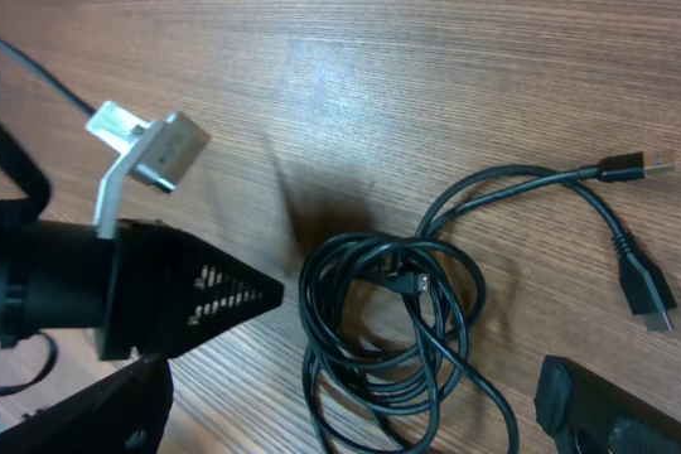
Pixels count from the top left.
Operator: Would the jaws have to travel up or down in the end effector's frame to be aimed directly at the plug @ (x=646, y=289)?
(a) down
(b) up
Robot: a
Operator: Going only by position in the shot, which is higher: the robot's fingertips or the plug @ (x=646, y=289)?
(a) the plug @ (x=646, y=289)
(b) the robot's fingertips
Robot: a
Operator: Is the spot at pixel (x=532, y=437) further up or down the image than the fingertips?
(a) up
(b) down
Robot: b
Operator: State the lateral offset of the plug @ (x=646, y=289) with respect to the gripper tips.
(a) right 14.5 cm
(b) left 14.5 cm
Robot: a
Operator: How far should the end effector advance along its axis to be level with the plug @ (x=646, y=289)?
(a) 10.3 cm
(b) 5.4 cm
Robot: a
